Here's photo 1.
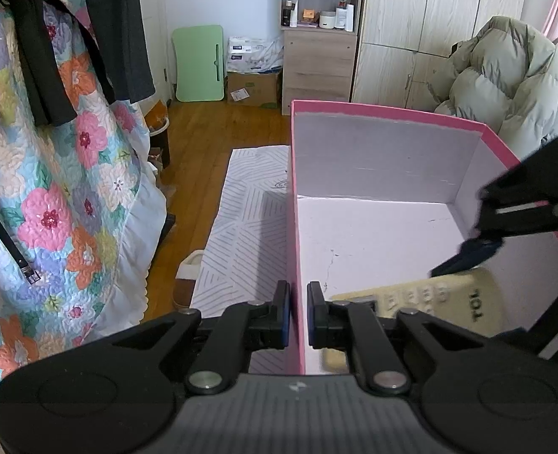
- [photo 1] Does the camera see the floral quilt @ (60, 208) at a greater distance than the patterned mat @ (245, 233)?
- Yes
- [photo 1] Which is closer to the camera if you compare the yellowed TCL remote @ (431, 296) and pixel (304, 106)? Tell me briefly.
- The yellowed TCL remote @ (431, 296) is the nearer one.
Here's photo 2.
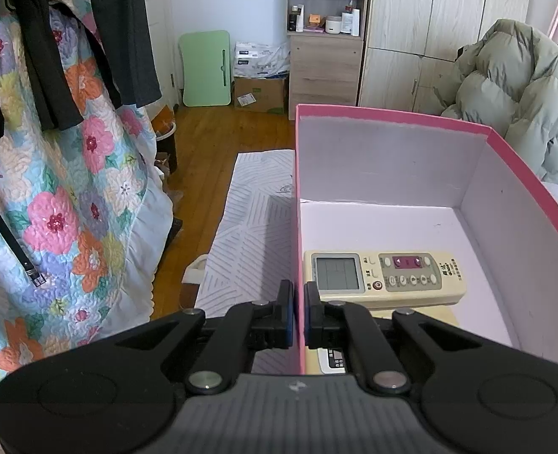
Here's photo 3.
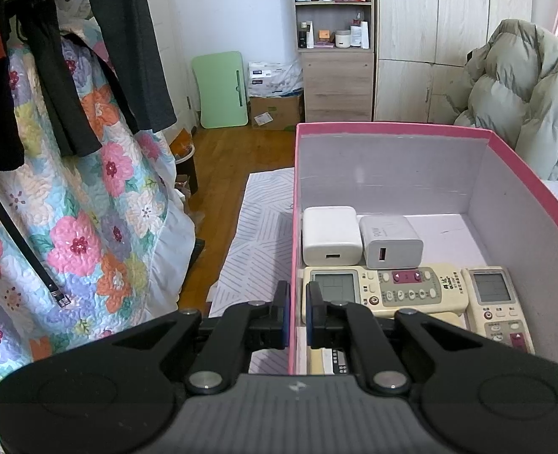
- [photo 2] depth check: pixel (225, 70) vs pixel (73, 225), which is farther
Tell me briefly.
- Pixel (225, 70) lies farther out.
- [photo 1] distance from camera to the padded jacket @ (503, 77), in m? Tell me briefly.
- The camera is 0.741 metres from the padded jacket @ (503, 77).
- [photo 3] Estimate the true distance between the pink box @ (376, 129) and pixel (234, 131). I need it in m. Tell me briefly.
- That's roughly 2.158 metres.
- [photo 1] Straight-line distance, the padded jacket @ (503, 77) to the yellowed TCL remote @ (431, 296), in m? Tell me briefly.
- 0.995 metres
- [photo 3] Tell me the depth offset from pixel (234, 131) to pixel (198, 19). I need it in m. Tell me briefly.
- I'd say -0.452 metres.
